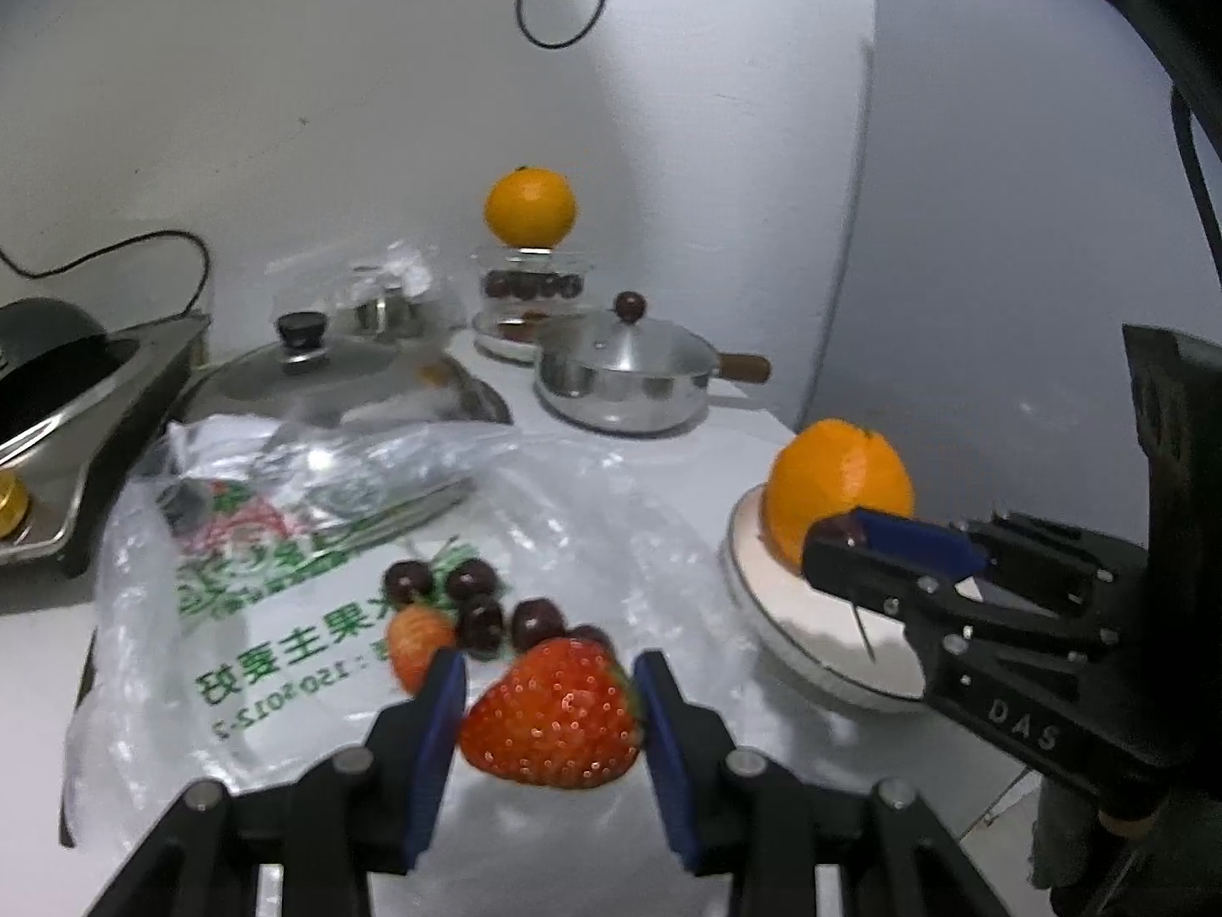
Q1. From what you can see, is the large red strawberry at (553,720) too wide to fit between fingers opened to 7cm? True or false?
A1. false

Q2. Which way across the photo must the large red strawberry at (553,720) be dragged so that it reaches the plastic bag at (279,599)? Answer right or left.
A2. left

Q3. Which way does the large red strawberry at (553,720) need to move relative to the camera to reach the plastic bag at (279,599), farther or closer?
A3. farther

